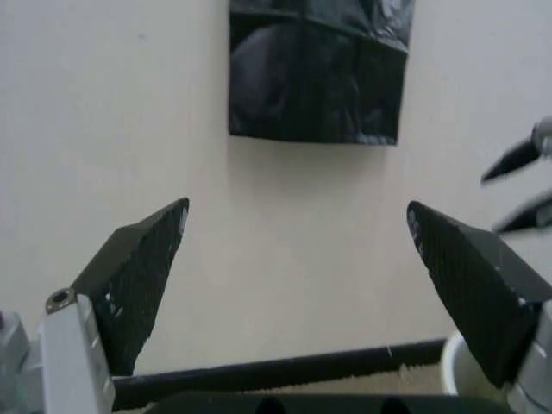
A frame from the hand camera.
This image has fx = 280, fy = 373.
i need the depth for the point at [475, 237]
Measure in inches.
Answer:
3.6 inches
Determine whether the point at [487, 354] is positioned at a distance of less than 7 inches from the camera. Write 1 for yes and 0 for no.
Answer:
1
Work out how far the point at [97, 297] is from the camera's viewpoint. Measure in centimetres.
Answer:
6.9 centimetres
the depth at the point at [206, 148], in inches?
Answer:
17.4 inches
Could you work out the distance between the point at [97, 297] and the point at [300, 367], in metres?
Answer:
0.607 metres
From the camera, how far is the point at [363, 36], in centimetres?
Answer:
41.2 centimetres
